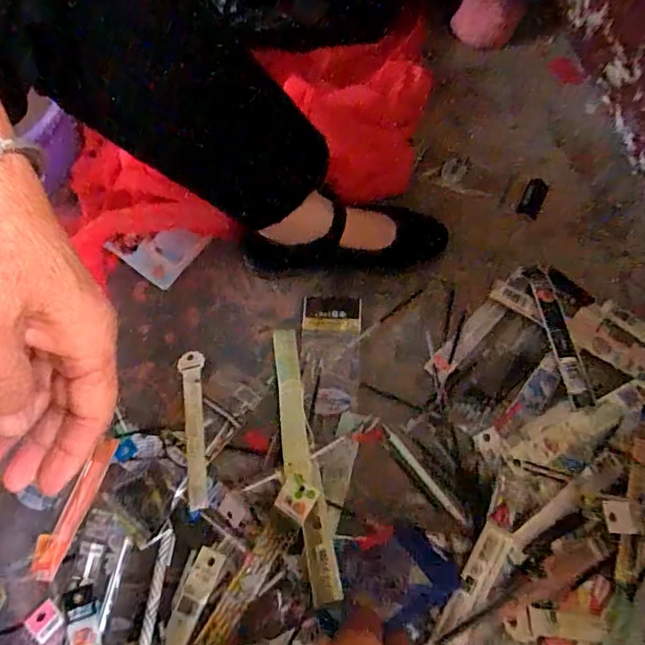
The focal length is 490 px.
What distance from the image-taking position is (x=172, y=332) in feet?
1.86

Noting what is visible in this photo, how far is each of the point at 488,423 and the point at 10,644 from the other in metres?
0.49

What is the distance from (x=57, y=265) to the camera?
177mm

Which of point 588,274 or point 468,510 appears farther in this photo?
point 588,274

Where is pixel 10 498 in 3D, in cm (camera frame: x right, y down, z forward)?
(-31.4, 17.7, 49.5)

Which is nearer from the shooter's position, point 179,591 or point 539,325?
point 179,591

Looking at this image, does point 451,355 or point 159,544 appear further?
point 451,355

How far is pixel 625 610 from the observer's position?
0.40 metres

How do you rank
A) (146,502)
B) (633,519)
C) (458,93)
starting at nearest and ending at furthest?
(633,519) → (146,502) → (458,93)

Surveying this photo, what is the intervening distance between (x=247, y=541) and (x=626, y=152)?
2.212 ft

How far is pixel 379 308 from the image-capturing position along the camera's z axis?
1.852ft

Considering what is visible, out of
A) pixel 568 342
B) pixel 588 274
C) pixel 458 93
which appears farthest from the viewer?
pixel 458 93

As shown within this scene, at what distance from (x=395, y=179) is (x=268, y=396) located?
1.124 ft

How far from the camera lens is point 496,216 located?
0.64 meters

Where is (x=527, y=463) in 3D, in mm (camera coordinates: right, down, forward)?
(198, 136, 476)

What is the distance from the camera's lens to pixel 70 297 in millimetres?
181

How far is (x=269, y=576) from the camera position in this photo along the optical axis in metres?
0.44

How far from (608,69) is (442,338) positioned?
482 mm

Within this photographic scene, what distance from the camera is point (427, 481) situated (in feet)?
1.59

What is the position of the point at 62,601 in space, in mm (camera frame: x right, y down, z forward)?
(-232, 249, 440)

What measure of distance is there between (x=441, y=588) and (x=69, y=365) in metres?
0.38

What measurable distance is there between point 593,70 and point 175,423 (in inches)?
29.89

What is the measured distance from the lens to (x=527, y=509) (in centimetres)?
45.6
